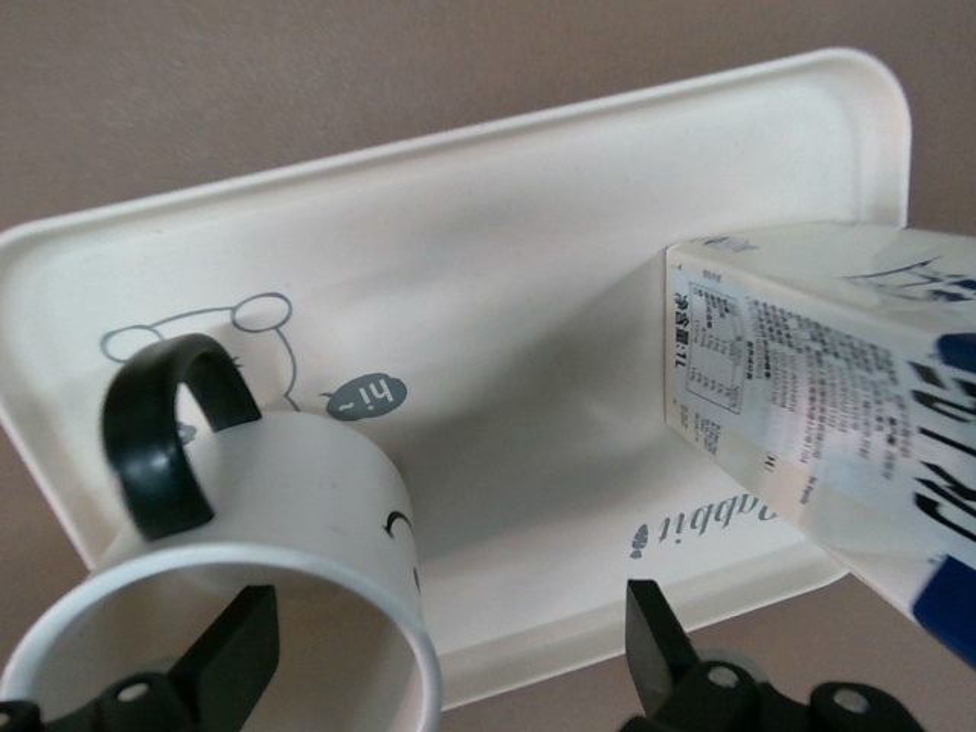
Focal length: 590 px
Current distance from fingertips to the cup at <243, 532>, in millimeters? Approximately 63 millimeters.
